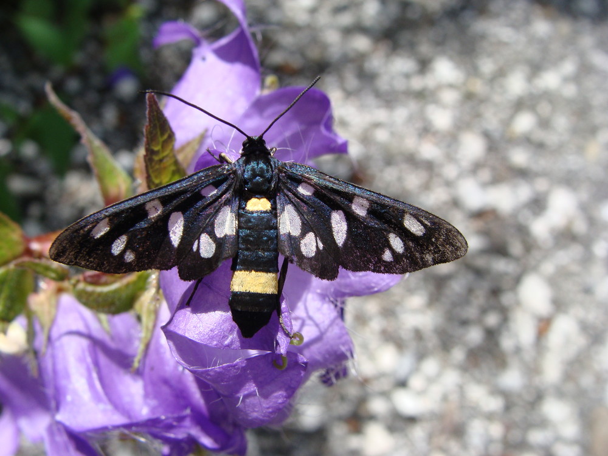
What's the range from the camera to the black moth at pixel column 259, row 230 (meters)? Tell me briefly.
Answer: The black moth at pixel column 259, row 230 lies at roughly 0.077 m from the camera.
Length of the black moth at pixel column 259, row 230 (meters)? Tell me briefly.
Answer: The longest visible dimension of the black moth at pixel column 259, row 230 is 0.033 m.
